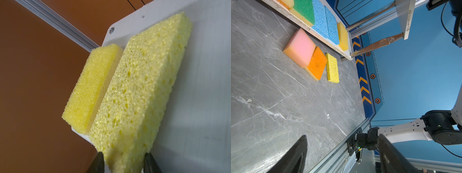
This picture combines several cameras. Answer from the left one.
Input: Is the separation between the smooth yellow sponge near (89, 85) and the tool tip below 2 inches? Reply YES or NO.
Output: NO
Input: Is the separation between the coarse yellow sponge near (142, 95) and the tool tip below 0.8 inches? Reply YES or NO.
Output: NO
